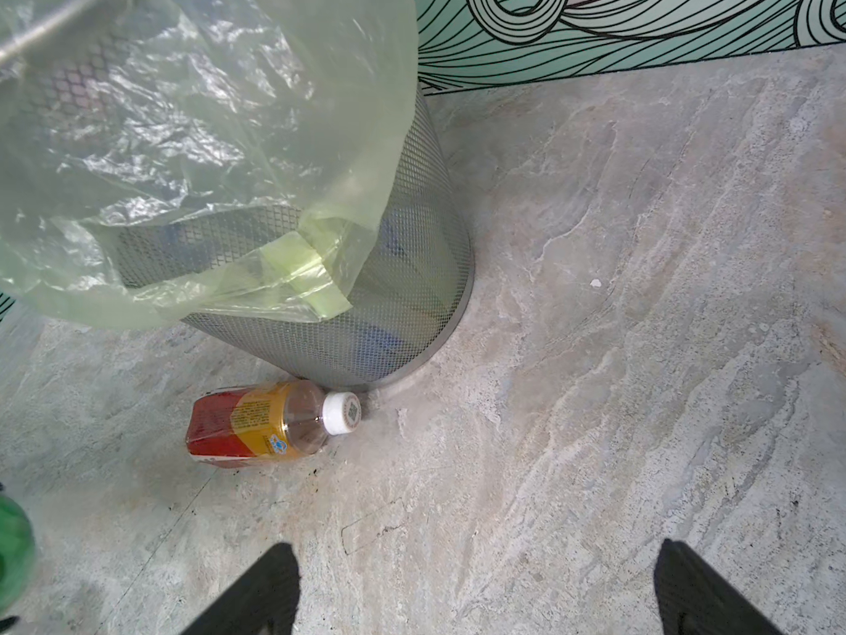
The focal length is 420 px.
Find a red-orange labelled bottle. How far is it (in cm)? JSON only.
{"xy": [255, 421], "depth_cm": 31.6}
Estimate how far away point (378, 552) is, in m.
0.306
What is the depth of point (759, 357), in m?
0.295
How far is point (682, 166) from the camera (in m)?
0.383
